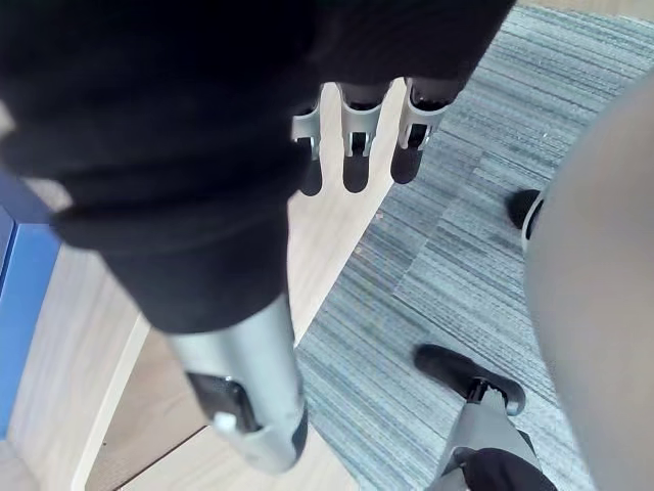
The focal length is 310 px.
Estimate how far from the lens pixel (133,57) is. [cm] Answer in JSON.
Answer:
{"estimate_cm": 3.8}
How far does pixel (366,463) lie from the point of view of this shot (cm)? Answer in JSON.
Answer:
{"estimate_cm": 68.6}
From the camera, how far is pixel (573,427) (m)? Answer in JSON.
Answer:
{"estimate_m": 0.154}
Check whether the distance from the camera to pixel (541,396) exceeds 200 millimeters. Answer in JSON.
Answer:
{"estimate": true}
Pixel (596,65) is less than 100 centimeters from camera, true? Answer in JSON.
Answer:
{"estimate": true}
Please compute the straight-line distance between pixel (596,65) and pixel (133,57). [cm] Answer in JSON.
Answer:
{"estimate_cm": 70.7}
